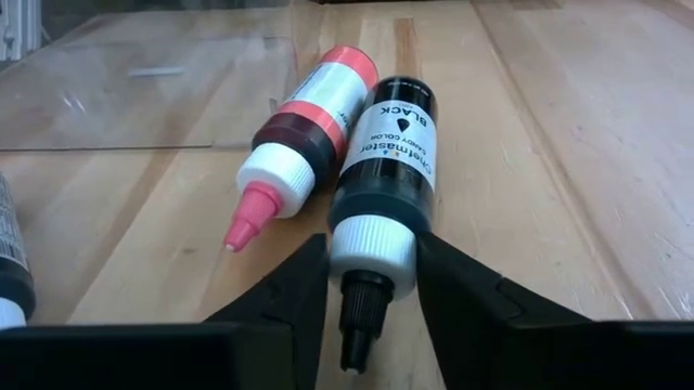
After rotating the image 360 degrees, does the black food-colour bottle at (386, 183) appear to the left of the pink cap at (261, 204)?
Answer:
No.
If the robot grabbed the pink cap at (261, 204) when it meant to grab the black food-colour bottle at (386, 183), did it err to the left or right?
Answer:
Left.
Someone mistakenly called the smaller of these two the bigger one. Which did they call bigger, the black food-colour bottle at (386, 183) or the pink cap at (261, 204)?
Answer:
The pink cap.
